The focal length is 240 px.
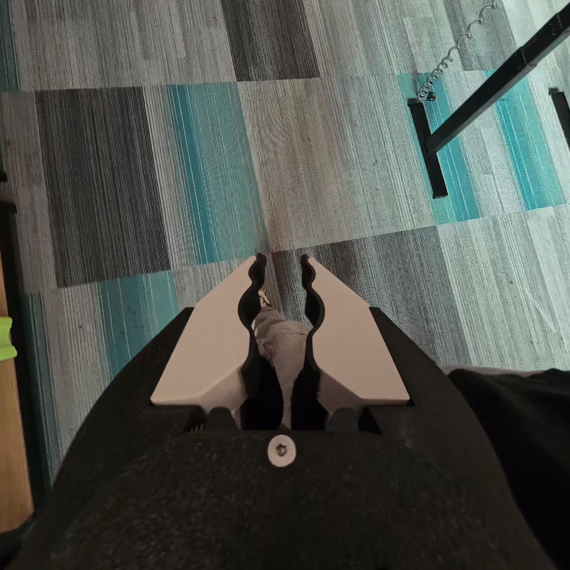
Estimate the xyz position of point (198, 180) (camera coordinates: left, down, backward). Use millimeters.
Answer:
(418, -502, -1151)

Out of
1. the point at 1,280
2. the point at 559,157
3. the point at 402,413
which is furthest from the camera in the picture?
the point at 559,157

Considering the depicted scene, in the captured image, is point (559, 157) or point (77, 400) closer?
point (77, 400)

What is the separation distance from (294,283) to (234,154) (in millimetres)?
708

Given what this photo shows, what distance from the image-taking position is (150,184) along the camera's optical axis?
111.7 cm

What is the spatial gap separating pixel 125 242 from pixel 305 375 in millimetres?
1247

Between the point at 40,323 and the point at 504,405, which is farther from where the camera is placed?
the point at 40,323

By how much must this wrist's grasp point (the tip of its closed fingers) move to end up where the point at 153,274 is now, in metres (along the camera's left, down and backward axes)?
(0.592, -0.034, -0.920)

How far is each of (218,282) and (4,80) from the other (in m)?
1.318

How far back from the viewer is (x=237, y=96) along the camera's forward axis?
1.231 meters

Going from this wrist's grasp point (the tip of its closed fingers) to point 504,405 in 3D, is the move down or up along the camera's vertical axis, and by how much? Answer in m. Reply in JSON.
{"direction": "down", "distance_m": 0.129}

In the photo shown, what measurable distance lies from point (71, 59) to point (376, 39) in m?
1.611

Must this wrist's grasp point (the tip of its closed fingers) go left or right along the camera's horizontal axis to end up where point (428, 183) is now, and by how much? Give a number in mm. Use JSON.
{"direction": "right", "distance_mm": 802}

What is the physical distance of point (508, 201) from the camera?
55.09 inches

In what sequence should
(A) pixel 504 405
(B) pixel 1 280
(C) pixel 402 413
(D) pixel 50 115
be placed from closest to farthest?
(C) pixel 402 413, (A) pixel 504 405, (B) pixel 1 280, (D) pixel 50 115

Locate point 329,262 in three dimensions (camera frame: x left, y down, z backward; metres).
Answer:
(-0.224, -0.114, -1.199)

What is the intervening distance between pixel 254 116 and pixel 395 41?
1.011m

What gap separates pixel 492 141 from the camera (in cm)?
143.3

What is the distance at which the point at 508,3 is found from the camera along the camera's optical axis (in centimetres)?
158.9

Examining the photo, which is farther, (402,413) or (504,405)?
(504,405)

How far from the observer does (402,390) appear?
6.6cm

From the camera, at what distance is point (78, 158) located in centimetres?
108.5

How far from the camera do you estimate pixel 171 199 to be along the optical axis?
1.123 meters

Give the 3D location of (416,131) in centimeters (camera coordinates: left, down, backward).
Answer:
(-74.6, -87.3, -136.2)

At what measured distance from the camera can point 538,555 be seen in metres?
0.041

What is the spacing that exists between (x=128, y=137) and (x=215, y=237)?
2.036ft

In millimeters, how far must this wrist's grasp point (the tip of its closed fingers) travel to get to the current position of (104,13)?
1901
